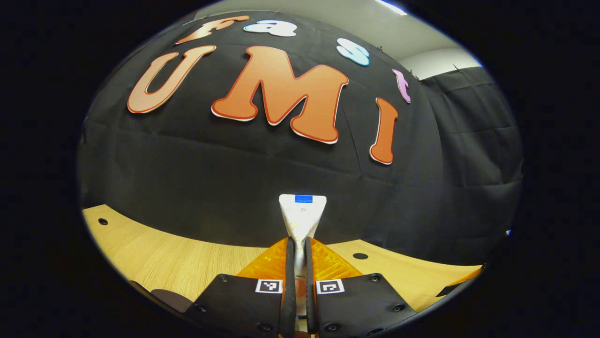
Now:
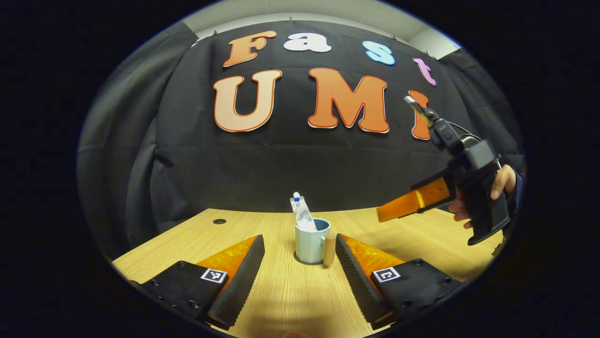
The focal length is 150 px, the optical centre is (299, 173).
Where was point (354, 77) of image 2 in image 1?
[307, 64]
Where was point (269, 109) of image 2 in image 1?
[173, 88]
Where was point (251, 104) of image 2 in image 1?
[162, 82]
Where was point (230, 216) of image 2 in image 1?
[115, 220]
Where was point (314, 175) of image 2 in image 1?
[203, 192]
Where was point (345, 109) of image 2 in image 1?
[274, 97]
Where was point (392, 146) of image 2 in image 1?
[337, 166]
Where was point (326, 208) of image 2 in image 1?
[222, 243]
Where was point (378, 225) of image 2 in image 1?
hidden
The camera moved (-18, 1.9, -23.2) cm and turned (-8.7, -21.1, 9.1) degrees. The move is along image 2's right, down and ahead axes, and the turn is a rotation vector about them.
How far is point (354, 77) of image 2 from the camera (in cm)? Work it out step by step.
In image 1: (307, 64)
Lens distortion: too large to triangulate
Depth ≈ 53.8 cm
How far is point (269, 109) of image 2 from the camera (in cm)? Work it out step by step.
In image 1: (173, 88)
Lens distortion: too large to triangulate
Depth ≈ 57.1 cm
